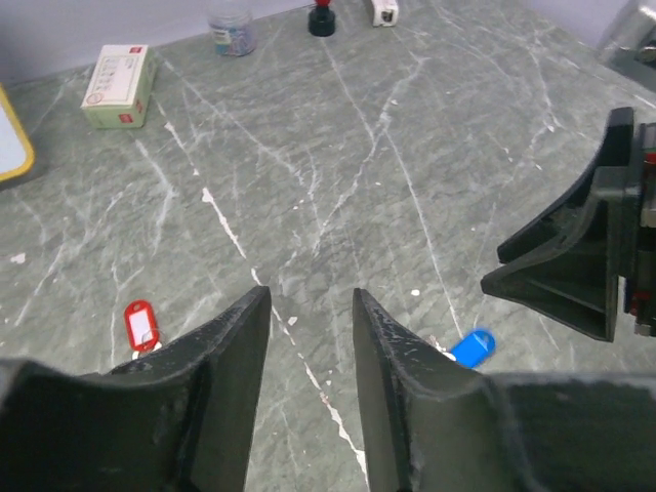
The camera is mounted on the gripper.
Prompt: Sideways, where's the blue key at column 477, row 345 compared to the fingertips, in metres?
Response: right 0.122 m

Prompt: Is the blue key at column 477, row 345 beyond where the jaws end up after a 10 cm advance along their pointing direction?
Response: no

